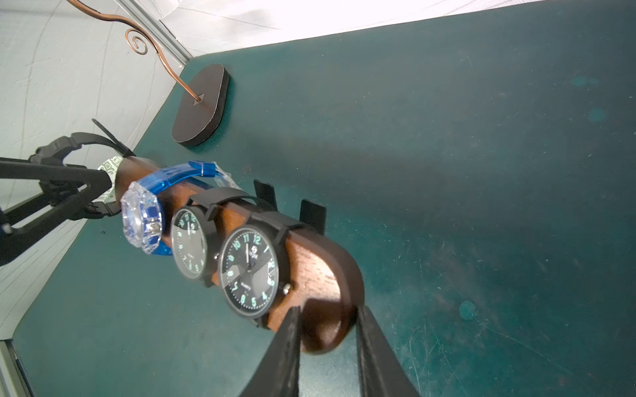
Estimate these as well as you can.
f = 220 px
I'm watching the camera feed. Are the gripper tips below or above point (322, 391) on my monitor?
The gripper tips appear above point (322, 391) in the shot.
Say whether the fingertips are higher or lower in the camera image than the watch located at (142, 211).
The fingertips are lower in the camera image.
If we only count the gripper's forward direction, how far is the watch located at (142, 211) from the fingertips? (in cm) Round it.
6 centimeters or so.
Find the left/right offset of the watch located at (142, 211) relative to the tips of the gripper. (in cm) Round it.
Estimate: 12 centimeters left.
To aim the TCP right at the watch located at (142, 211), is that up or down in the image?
Head up to aim at the watch located at (142, 211).
